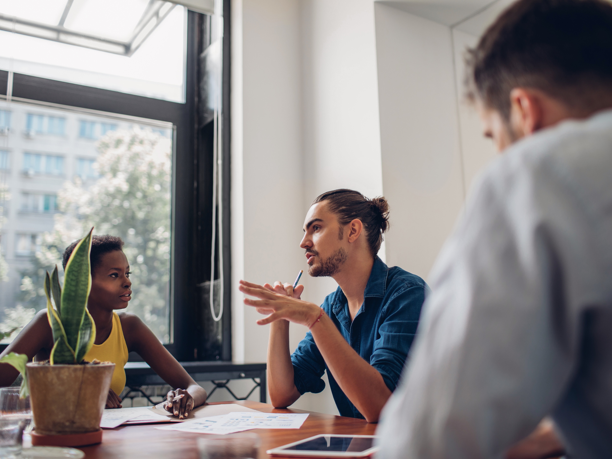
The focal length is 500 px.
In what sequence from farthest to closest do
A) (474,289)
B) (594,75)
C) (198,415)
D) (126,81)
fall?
1. (126,81)
2. (198,415)
3. (594,75)
4. (474,289)

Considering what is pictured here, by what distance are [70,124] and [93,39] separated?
0.50 meters

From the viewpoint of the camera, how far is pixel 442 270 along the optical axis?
1.28 feet

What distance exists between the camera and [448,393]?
35 cm

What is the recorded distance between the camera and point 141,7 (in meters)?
2.65

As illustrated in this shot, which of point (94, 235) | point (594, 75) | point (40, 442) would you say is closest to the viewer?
point (594, 75)

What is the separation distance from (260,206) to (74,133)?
3.26ft

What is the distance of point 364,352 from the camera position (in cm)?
156

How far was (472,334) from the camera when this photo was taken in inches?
13.6

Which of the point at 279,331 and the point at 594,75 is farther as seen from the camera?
the point at 279,331

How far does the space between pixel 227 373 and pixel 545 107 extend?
6.30ft

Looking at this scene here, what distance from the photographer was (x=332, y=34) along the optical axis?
252 cm

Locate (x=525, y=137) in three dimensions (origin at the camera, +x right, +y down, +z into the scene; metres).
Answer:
(0.21, -0.09, 0.48)

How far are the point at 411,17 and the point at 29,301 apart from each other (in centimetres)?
221

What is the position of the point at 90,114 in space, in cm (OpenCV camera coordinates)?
(-110, -59, 249)

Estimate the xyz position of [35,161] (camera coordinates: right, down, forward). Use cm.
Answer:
(-128, -32, 231)

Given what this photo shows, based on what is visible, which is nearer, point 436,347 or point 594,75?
point 436,347

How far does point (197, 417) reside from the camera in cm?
125

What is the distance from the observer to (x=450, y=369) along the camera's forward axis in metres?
0.35

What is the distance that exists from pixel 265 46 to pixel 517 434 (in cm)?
263

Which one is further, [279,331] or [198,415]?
[279,331]

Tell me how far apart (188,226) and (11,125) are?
3.16 ft

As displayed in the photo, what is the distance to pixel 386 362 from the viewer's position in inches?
50.3
